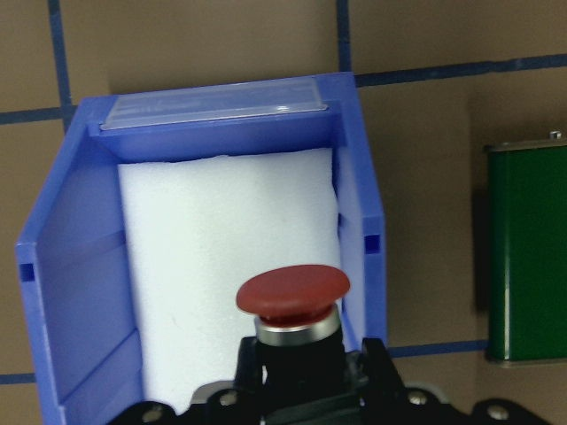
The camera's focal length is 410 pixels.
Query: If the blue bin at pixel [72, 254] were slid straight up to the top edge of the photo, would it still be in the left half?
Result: yes
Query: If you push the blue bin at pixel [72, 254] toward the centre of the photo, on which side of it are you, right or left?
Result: left
